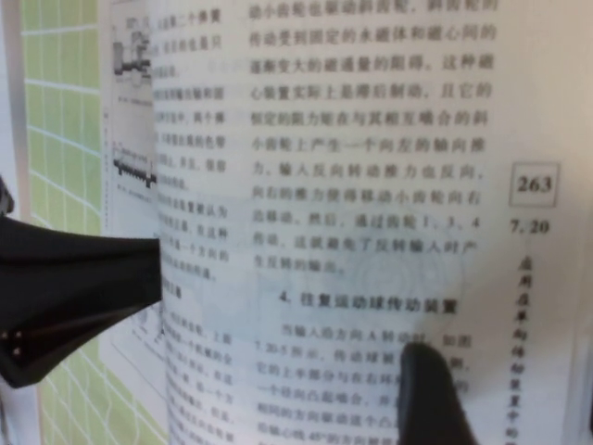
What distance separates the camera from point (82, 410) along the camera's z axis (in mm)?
458

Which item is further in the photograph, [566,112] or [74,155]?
[74,155]

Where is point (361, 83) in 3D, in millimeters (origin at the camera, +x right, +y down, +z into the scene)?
(15, -33, 123)

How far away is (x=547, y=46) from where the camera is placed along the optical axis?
0.112 m

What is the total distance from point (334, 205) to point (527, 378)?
0.188 ft

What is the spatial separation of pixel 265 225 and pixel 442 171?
43 mm

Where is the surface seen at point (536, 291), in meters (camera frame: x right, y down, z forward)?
(0.051, 0.012, 0.120)

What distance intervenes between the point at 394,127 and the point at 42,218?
15.60 inches

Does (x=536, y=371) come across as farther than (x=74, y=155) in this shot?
No

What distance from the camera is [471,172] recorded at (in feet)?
0.392

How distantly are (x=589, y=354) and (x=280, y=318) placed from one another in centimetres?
7.0

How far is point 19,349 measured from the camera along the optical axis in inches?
8.12

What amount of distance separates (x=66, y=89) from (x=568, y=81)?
1.077ft

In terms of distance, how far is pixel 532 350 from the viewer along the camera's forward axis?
0.404 feet

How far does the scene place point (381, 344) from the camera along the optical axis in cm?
13.2

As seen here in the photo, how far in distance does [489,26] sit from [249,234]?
70 millimetres

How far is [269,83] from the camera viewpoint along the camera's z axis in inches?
5.12

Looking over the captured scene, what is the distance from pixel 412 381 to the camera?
0.097 meters

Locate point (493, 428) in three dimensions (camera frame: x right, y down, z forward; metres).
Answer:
(0.045, 0.044, 0.128)

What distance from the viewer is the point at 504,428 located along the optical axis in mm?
128
